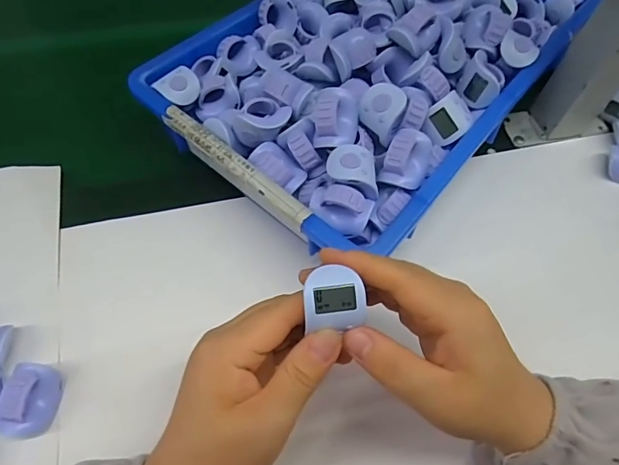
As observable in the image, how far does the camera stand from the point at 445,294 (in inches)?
8.43

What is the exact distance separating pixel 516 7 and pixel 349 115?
0.730 ft

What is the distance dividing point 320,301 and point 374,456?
135 millimetres

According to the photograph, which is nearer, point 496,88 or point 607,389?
point 607,389

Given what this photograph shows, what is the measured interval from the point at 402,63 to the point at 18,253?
1.092ft

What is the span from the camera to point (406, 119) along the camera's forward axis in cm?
32.1

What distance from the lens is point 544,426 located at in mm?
223

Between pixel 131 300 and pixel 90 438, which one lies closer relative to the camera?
pixel 90 438

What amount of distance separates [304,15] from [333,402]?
33.2cm

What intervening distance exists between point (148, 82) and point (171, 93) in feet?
0.07

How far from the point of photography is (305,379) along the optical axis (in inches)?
8.48

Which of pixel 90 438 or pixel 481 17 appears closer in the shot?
pixel 90 438

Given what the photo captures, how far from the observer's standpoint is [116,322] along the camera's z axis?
0.34 meters

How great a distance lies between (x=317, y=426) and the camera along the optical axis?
0.29 m

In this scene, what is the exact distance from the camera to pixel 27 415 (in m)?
0.27

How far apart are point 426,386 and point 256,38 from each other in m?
0.32

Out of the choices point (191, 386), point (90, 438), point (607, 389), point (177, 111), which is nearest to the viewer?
point (191, 386)

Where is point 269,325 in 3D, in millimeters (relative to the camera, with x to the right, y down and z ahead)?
(-20, 46, 220)

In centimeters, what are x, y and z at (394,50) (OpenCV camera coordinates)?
(6.5, -13.8, 33.9)

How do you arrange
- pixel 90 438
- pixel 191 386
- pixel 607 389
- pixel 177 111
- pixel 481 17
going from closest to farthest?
pixel 191 386 → pixel 607 389 → pixel 90 438 → pixel 177 111 → pixel 481 17

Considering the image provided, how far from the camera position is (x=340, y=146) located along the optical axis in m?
0.30

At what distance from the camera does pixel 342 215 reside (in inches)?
11.79

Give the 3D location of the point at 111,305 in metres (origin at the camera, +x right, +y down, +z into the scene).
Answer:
(-0.154, 0.056, 0.347)
